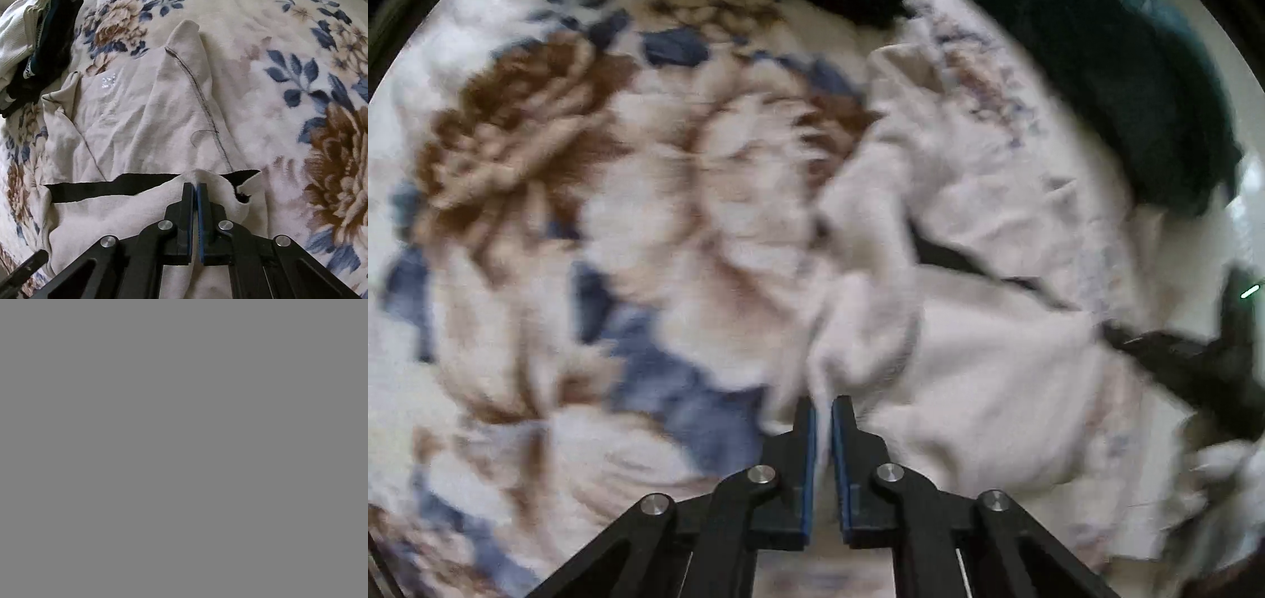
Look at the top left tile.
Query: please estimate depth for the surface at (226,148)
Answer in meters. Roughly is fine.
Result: 0.16 m
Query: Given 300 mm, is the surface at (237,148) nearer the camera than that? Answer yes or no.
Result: yes
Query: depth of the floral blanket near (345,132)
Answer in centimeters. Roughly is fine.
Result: 14 cm
